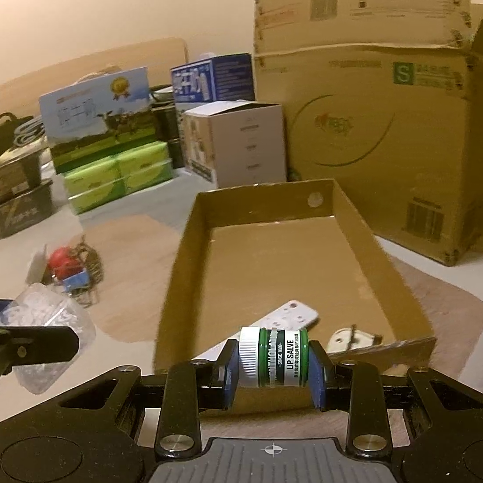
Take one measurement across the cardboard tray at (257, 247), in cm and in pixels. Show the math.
Physical size ≈ 22.3 cm
Edges: (171, 273), (400, 275)
Size in pixels = sqrt((400 - 171)^2 + (275 - 273)^2) = 229 px
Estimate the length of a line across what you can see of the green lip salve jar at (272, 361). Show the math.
Physical size ≈ 2.3 cm
Edges: (272, 386), (273, 329)
Size in pixels = sqrt((273 - 272)^2 + (386 - 329)^2) = 57 px
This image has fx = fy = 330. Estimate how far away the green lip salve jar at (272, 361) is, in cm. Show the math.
Depth = focal length * physical size / size in pixels = 330 * 2.3 / 57 = 13.3 cm
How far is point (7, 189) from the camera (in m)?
0.573
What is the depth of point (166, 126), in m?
0.765
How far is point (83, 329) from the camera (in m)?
0.156
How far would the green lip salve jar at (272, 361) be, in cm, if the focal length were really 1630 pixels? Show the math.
Depth = focal length * physical size / size in pixels = 1630 * 2.3 / 57 = 65.8 cm
